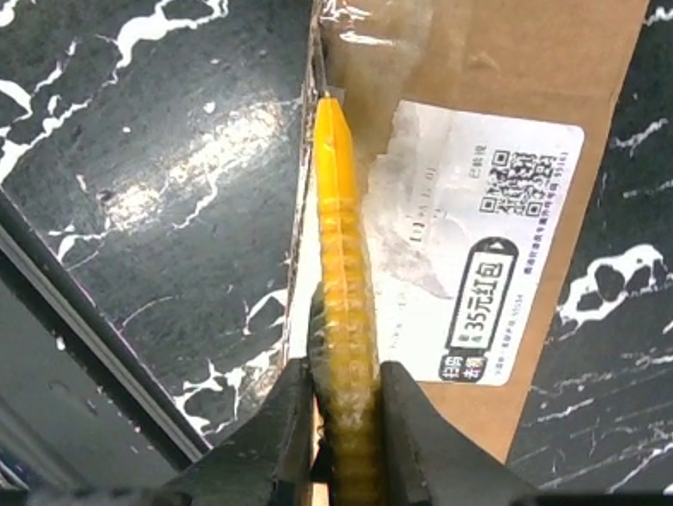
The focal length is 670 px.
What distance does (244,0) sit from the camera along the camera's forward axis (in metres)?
0.21

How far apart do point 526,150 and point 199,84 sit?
0.12 m

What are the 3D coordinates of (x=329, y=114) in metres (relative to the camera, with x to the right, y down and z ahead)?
(-0.001, -0.028, 0.136)

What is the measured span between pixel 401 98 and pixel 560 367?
165mm

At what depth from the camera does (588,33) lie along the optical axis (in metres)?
0.15

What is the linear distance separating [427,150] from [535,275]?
0.145ft

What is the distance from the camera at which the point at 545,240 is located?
0.559ft

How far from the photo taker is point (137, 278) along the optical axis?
0.26 meters

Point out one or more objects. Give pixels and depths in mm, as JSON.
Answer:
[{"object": "express box", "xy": [497, 55], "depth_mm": 155}, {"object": "yellow knife", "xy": [350, 314], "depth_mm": 123}]

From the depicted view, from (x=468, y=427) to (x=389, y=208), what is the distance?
0.07 metres

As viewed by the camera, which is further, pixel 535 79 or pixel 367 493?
pixel 535 79

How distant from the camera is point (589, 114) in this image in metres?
0.16

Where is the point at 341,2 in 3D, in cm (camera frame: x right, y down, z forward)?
(0.1, -5.5, 15.1)

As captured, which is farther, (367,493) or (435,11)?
(435,11)

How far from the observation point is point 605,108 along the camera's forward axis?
0.16 m

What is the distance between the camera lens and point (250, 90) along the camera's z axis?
227 millimetres

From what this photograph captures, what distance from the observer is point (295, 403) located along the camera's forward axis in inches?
4.34

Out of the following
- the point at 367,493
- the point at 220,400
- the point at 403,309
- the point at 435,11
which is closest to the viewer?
the point at 367,493
